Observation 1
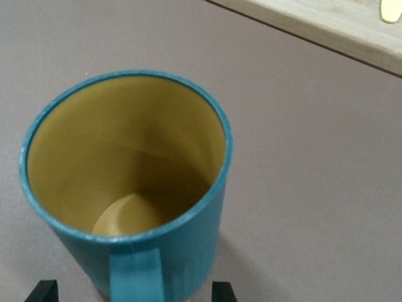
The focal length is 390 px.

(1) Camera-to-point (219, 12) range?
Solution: Approx. 37.0cm.
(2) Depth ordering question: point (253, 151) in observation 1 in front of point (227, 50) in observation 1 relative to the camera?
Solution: Yes.
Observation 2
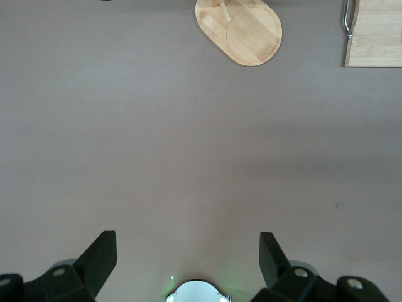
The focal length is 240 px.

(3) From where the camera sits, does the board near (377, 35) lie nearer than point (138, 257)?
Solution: Yes.
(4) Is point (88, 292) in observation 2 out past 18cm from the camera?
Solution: No.
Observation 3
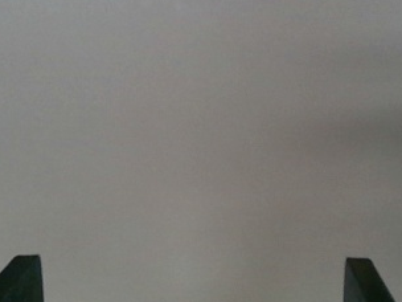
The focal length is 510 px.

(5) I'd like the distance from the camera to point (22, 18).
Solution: Approx. 64.0cm.
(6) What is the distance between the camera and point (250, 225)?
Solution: Approx. 70.4cm.
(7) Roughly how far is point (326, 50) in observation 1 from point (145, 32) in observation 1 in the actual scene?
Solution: Approx. 15.7cm.
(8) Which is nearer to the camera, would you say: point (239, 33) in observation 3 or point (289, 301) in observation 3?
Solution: Point (239, 33) in observation 3.
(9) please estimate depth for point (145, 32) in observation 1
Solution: Approx. 35.3cm.
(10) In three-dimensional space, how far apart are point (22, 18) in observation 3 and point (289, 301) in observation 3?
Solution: Approx. 52.1cm.
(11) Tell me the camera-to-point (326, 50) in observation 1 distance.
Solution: Approx. 33.2cm.
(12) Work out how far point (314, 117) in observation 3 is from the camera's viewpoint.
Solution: Approx. 64.9cm.
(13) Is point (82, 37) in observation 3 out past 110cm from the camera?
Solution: No.
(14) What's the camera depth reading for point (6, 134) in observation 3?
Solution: Approx. 69.2cm.
